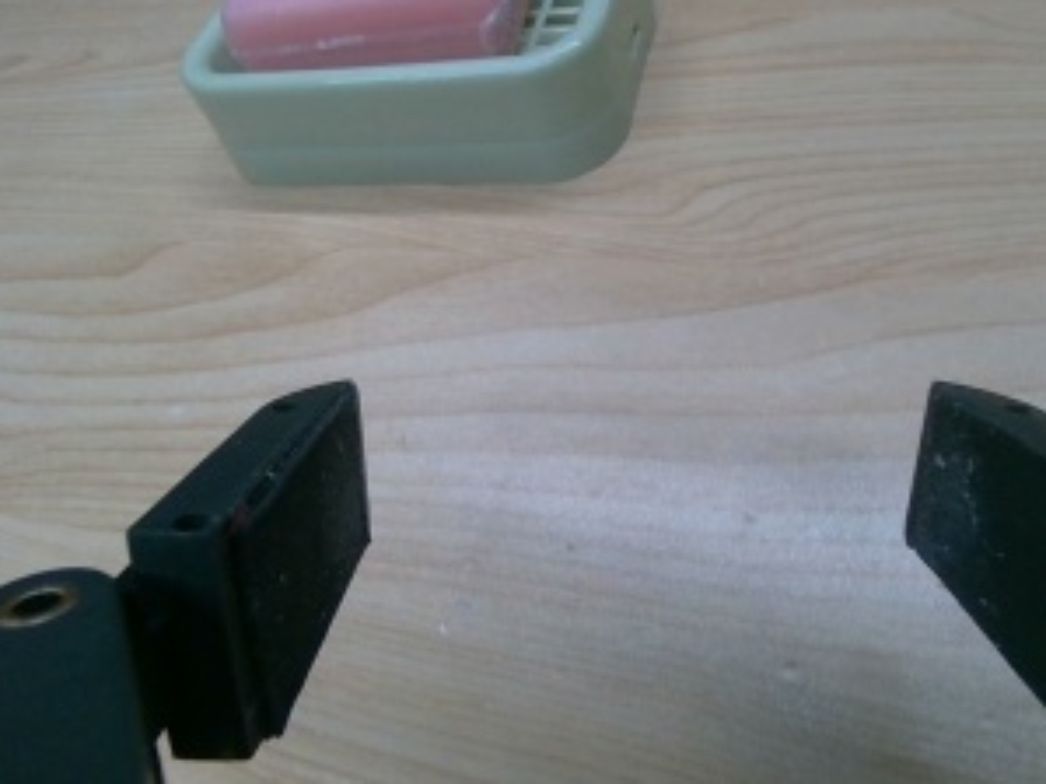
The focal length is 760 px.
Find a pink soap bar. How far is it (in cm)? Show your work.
Location: (302, 22)
Endpoints: (225, 24), (523, 24)
Size in the image = 523 - 225 = 298 px
True size ~ 7.8 cm
Depth = focal length * true size / size in the image = 760 * 7.8 / 298 = 19.9 cm
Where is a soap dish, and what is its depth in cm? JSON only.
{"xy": [519, 117], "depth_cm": 18.5}
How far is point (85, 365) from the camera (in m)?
0.197
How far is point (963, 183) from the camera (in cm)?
17.4
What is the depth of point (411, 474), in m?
0.160
